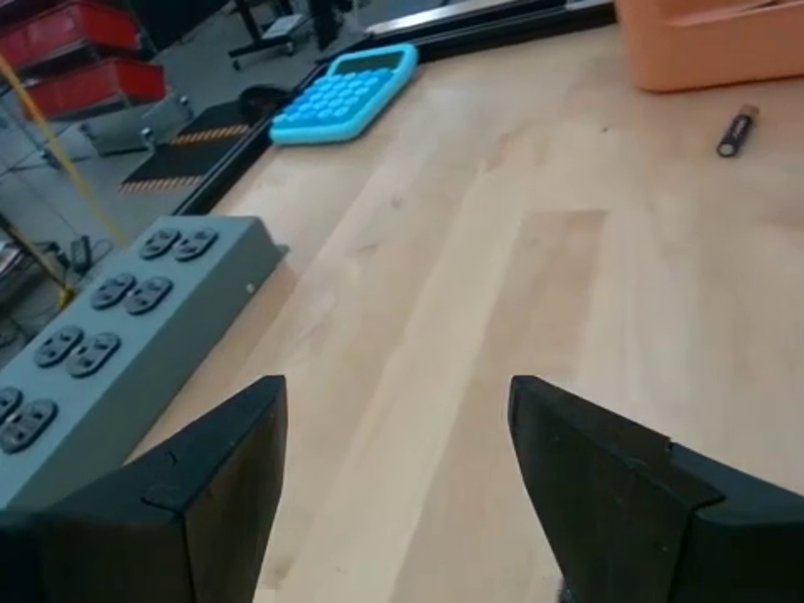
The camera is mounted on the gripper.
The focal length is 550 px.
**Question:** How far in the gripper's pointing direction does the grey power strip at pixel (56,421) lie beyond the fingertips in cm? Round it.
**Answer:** 16 cm.

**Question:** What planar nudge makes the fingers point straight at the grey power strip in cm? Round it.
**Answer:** Left 17 cm, then down 10 cm.

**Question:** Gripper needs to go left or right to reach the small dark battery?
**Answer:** Right.

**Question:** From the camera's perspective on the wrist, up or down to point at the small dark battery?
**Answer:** Up.

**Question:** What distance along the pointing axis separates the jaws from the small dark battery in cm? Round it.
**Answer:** 24 cm.

